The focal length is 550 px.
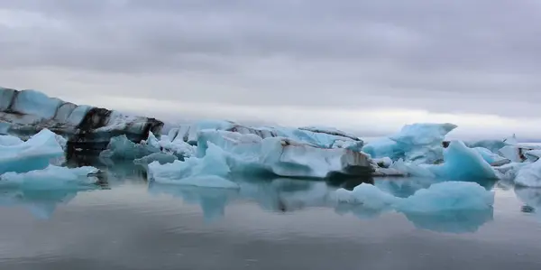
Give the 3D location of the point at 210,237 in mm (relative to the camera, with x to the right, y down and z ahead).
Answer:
(-553, 948, 5098)

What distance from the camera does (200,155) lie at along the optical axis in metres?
15.1

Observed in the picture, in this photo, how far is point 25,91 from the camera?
21062 mm

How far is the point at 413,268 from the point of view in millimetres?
4184

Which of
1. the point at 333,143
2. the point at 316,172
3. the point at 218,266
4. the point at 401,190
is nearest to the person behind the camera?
the point at 218,266

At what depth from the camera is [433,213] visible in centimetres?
705

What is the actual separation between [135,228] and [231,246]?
1.20 meters

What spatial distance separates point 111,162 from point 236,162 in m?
5.87

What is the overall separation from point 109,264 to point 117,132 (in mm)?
19045

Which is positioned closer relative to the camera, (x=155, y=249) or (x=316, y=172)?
(x=155, y=249)

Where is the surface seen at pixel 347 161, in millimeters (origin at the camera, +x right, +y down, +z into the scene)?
(1703, 578, 12211)

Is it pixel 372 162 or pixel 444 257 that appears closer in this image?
pixel 444 257

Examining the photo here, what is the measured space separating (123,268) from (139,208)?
9.93 feet

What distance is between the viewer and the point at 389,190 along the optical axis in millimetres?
9805

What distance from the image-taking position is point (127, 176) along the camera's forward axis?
38.4 feet

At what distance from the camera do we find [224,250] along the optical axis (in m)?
4.59

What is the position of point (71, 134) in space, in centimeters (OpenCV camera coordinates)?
(-790, -4, 2197)

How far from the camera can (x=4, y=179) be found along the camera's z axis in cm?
899

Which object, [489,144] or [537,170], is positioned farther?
[489,144]

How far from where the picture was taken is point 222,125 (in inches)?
772

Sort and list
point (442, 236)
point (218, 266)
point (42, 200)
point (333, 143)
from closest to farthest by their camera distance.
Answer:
point (218, 266)
point (442, 236)
point (42, 200)
point (333, 143)

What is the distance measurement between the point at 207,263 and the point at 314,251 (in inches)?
39.1

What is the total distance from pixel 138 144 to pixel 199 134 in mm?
6585
